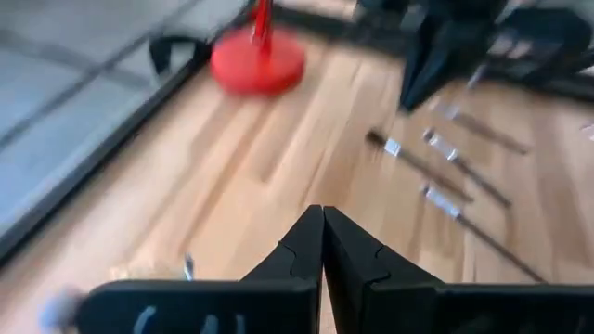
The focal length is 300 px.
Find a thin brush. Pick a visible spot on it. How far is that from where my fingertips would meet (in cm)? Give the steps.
Where the fingertips would meet: pixel (327, 222), depth ≈ 11.0 cm
Thin brush: pixel (376, 138), depth ≈ 40.5 cm
Ahead = object depth - fingertip depth = 40.5 - 11.0 = 29.5 cm
Right of the fingertips ≈ 9.4 cm
Down from the fingertips ≈ -6.2 cm
Straight-line distance = sqrt(ahead^2 + right^2 + down^2) = sqrt(29.5^2 + 9.4^2 + (-6.2)^2) = 31.6 cm
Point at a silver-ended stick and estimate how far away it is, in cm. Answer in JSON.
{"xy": [442, 202], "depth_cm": 34.8}
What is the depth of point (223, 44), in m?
0.476
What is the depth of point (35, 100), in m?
1.628
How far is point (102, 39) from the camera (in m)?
2.032
